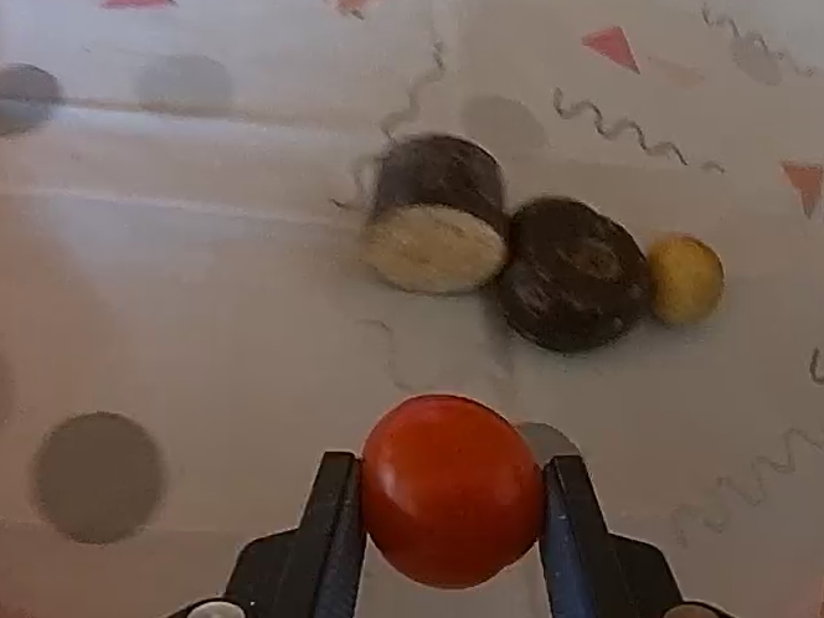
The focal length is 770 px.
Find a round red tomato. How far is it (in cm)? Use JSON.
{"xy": [451, 483], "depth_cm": 10.5}
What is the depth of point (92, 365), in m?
0.166
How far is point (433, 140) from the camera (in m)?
0.193
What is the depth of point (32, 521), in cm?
14.1
